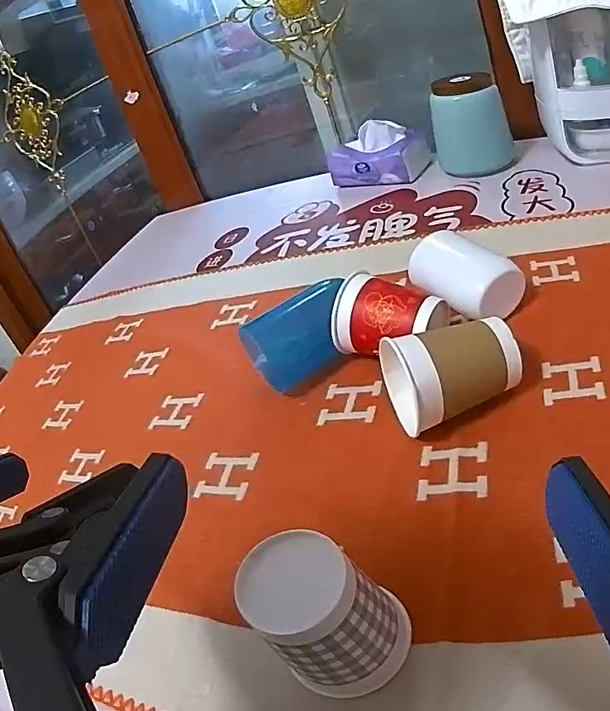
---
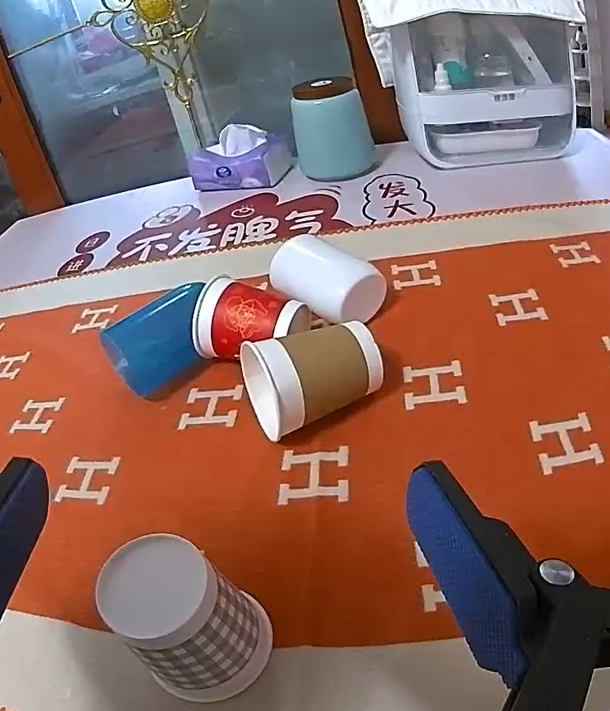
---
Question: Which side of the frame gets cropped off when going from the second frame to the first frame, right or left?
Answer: right

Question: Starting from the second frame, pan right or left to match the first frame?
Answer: left

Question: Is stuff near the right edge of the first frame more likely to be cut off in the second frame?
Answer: no

